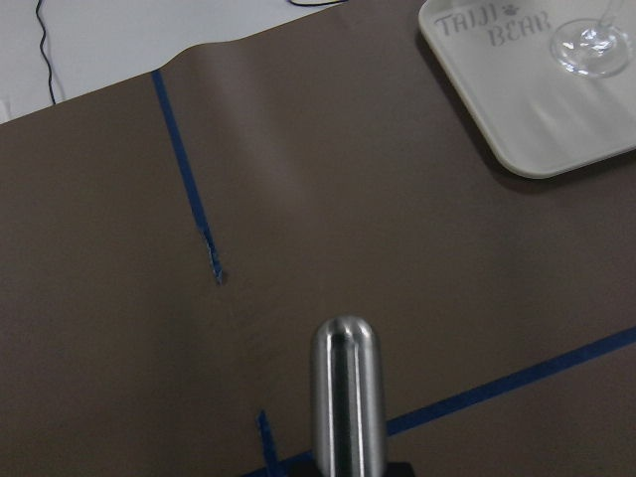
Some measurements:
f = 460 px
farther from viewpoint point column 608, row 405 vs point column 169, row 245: Point column 169, row 245.
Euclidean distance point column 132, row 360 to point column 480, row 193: 0.308 meters.
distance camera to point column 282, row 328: 0.354 meters.
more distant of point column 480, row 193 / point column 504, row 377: Point column 480, row 193.
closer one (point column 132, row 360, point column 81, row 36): Point column 132, row 360.
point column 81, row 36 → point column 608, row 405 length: 0.743 meters.
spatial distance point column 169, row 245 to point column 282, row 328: 0.122 meters.
